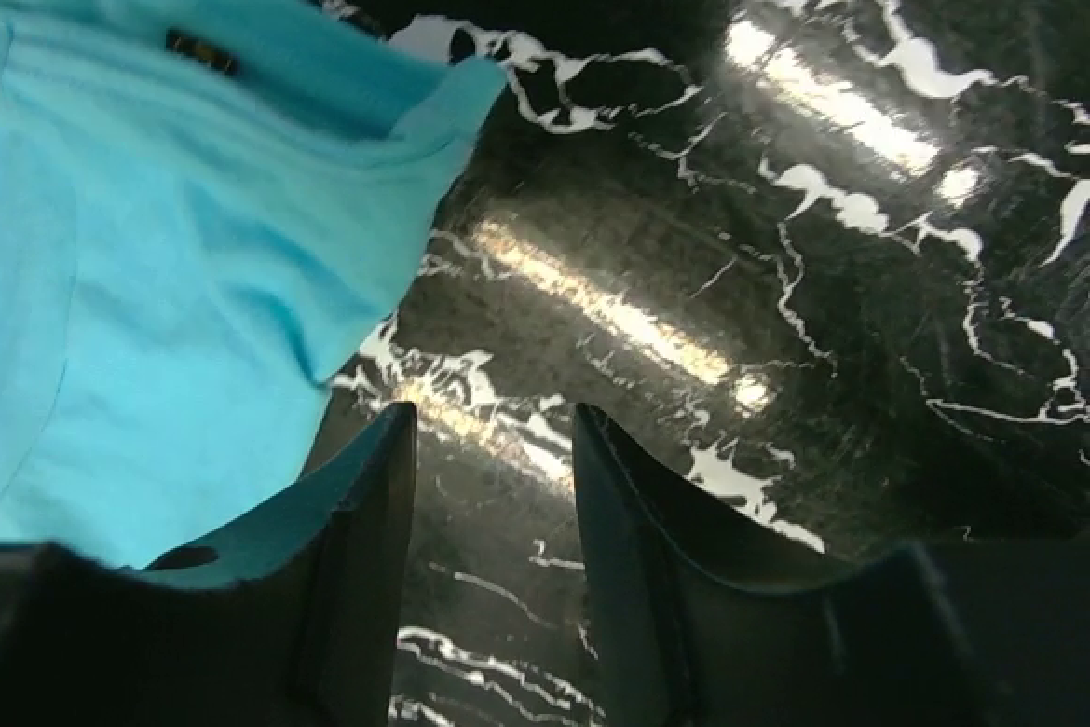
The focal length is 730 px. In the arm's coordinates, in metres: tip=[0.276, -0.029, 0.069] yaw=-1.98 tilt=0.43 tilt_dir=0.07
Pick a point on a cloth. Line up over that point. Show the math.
Cloth: at (140, 248)
Where the gripper would land: (540, 294)
Offset right in the image ≈ -0.117 m
Offset up in the image ≈ 0.008 m
Image right, in the arm's axes = (cos(yaw), sin(yaw)) = (cos(-1.98), sin(-1.98)) = (-0.398, -0.917)
Image up, in the arm's axes = (-sin(yaw), cos(yaw)) = (0.917, -0.398)
Move = offset right × image right + offset up × image up = -0.117 × (-0.398, -0.917) + 0.008 × (0.917, -0.398) = (0.054, 0.104) m
Goal = tip + move = (0.276, -0.029) + (0.054, 0.104) = (0.330, 0.075) m
Distance to move = √(0.054² + 0.104²) = 0.117 m
Lined up before moving (within 0.02 m)? 0.117 ≥ 0.02, so no
